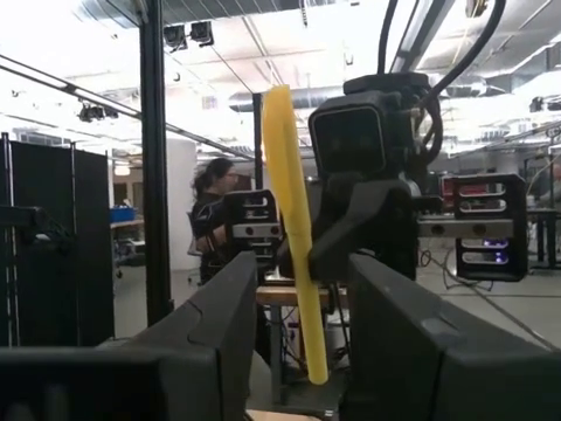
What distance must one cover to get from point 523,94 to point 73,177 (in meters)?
5.247

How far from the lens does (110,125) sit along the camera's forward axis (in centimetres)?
450.8

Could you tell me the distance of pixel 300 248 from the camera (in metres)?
0.174

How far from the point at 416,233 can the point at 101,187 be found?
3390 mm

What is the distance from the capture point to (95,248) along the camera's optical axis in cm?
310.3

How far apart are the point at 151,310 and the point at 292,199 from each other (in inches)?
24.03

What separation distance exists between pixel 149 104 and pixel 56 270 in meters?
2.544

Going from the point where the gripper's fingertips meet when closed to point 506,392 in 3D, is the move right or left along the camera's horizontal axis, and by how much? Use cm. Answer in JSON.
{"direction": "right", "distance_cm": 2.3}

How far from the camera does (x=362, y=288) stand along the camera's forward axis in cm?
9.0

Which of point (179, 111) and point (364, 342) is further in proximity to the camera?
point (179, 111)

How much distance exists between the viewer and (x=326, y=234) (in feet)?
0.623

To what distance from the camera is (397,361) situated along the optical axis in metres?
0.074

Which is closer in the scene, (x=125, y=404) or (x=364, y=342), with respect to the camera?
(x=125, y=404)

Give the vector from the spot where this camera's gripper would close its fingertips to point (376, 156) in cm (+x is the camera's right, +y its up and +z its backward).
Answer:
(5.9, 5.4, -14.4)

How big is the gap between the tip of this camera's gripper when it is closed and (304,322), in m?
0.081

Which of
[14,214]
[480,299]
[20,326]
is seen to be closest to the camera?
[14,214]

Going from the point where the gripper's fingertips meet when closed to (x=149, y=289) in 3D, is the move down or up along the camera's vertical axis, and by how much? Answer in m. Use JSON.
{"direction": "down", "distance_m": 0.128}

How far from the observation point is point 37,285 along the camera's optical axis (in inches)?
98.71

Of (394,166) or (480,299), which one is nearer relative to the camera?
(394,166)

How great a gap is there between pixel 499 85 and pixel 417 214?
18.255 ft

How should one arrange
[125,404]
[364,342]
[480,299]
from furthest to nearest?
[480,299], [364,342], [125,404]

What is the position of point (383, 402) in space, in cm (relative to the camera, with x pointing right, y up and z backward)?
(2.2, -4.1, -8.1)

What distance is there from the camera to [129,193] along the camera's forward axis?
4.613 m

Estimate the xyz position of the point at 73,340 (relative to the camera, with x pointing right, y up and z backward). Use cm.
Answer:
(-162.9, -102.3, -285.2)

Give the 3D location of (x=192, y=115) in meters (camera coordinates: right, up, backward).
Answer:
(-1.193, 1.282, -4.997)

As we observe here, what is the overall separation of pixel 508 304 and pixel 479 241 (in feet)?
15.422

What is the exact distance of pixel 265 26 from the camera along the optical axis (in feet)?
11.587
